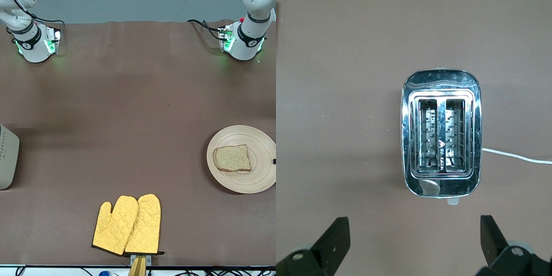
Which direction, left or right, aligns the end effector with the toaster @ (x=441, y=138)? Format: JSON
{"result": "right"}
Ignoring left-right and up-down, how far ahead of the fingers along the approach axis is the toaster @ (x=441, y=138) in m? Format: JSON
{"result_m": 0.27}
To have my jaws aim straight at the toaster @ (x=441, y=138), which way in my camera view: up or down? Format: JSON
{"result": "up"}
